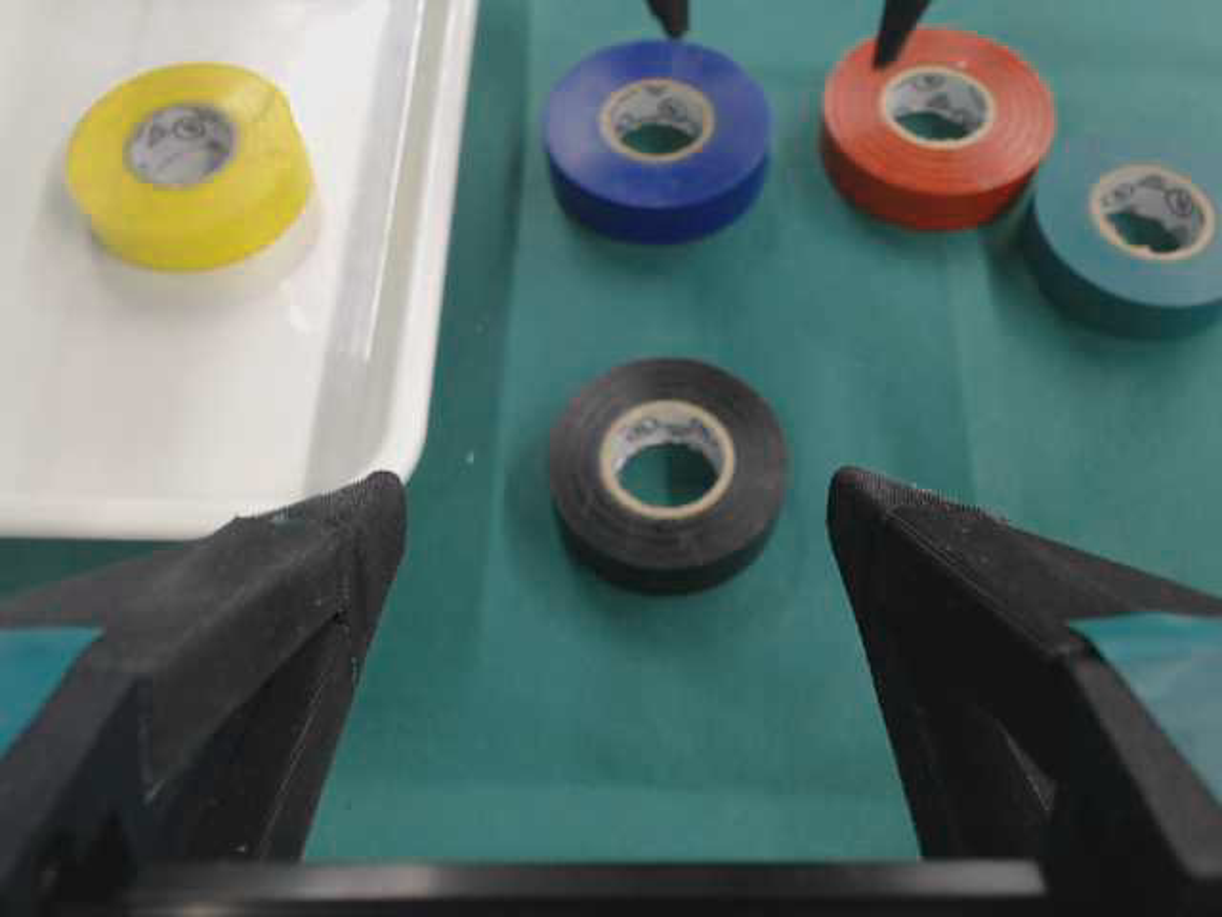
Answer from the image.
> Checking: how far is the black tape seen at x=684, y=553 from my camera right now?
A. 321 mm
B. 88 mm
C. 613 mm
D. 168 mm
A.
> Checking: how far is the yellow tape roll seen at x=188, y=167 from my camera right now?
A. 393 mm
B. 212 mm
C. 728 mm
A.
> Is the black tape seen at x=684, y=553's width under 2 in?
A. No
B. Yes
A.
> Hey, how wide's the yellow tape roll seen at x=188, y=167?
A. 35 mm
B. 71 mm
B.
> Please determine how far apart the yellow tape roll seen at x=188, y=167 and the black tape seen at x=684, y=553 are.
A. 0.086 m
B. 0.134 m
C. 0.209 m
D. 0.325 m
C.
